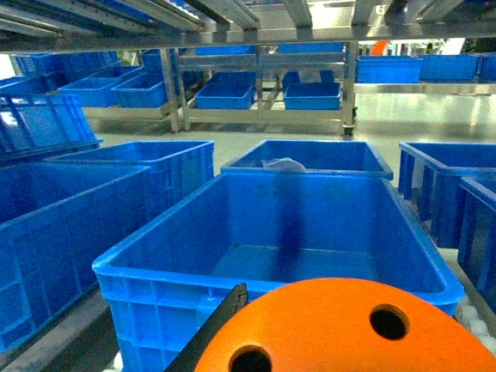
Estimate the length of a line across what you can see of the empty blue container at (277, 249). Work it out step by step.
True size ≈ 37.1 cm
Edge pixels: (104, 297), (407, 214)
Size in pixels = √((407 - 104)² + (297 - 214)²) = 314 px
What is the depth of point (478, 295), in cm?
63.0
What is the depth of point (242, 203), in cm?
70.0
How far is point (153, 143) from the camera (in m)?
1.183
